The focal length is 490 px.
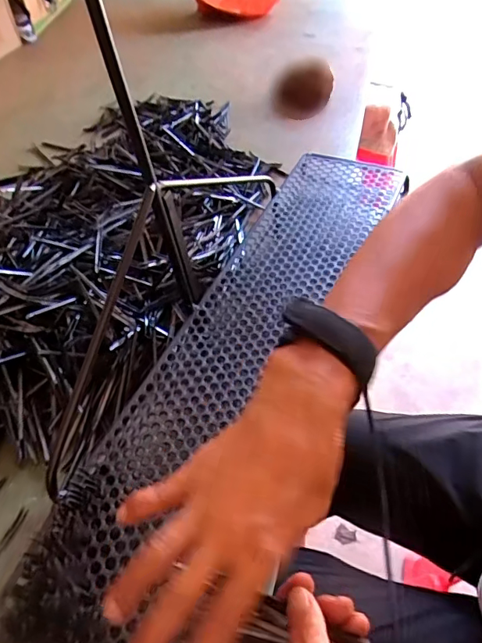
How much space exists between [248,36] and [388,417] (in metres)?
0.88

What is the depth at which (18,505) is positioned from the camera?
1.562 ft

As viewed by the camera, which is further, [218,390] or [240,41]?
[240,41]

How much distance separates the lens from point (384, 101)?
1.14 metres

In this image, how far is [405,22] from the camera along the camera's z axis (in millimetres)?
795

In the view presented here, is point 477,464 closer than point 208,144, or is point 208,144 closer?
point 477,464

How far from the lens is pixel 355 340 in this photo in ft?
0.93

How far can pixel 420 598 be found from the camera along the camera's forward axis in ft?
1.54

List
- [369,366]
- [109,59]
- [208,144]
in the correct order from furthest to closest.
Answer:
[208,144], [109,59], [369,366]

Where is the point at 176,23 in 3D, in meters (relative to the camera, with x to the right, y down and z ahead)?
(-0.152, -0.707, 1.112)

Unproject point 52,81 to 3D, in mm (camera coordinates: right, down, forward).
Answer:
(-398, -507, 1003)

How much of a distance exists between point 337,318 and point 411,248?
72 millimetres

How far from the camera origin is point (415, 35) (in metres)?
0.86

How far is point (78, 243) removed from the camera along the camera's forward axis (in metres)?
0.56

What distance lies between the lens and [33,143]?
828 mm

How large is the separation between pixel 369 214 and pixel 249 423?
360 millimetres

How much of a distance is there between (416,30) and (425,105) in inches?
13.12

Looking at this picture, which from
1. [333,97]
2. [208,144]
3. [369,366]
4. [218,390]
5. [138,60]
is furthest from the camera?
[138,60]

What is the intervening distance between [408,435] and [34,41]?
1.14 meters

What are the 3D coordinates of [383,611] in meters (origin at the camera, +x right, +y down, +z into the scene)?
(0.124, 0.251, 0.448)

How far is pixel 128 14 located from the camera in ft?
3.78

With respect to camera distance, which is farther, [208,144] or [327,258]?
[208,144]

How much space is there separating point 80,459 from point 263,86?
0.73 m
